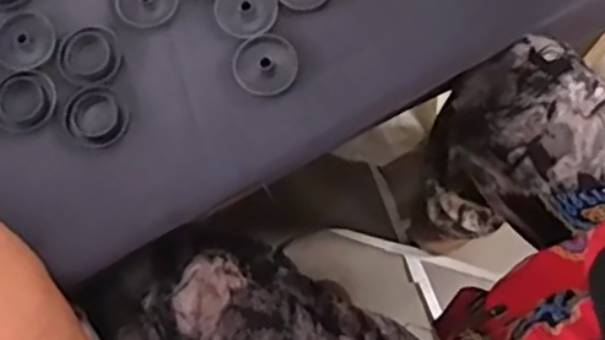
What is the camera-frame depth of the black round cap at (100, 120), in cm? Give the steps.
Edge pixels: (63, 116), (129, 116)
True size parallel to the image plane ≈ 3.5 cm
Apparent size = 129 - 63 = 66 px
Focal length ≈ 740 px
Distance = focal length × true size / apparent size = 740 × 3.5 / 66 = 39.2 cm
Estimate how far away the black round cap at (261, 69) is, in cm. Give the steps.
Edge pixels: (231, 65), (299, 65)
True size parallel to the image plane ≈ 3.6 cm
Apparent size = 299 - 231 = 68 px
Distance = focal length × true size / apparent size = 740 × 3.6 / 68 = 39.2 cm
